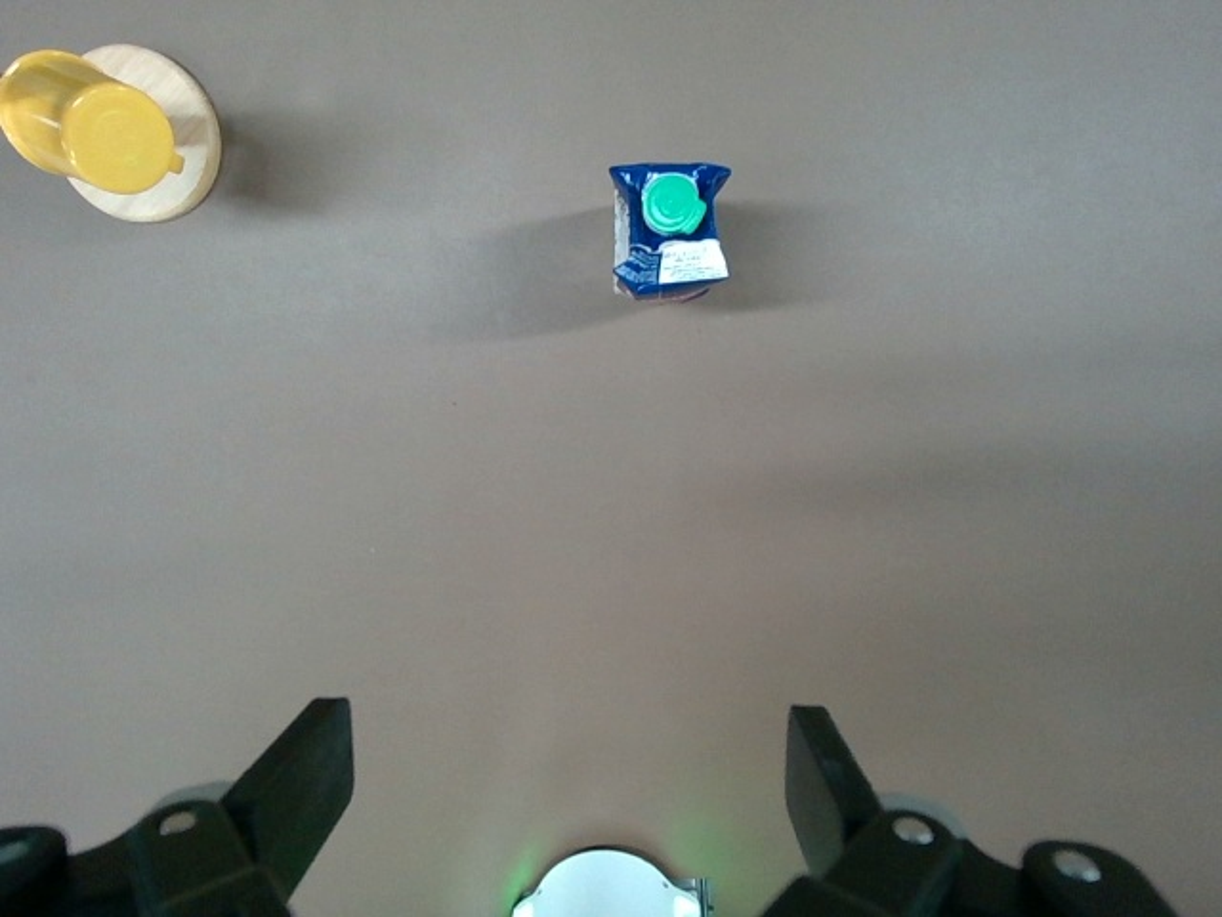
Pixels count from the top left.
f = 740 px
I'd like to know the width of the round green ribbed cap @ 673,205. Report lengths in m. A rough figure will do. Reply in plain English.
It's about 0.03 meters across.
What's the camera depth reading for the round green ribbed cap @ 673,205? Report lengths in m. A rough figure will do. Reply in plain English.
It's 0.41 meters away.
